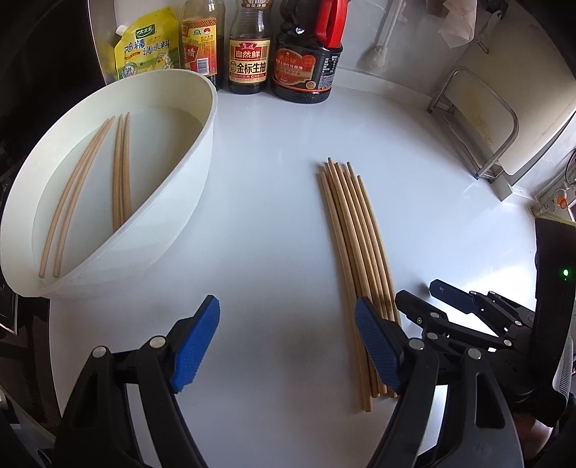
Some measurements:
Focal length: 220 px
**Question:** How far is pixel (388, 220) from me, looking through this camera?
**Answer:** 8.7 in

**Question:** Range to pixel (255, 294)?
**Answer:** 6.7 in

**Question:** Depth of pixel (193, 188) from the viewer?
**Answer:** 5.9 in

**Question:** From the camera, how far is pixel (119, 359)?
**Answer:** 2.5 in

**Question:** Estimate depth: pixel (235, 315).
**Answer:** 6.4 in

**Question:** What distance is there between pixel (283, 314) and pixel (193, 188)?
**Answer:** 4.7 in

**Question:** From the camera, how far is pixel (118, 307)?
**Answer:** 5.7 in

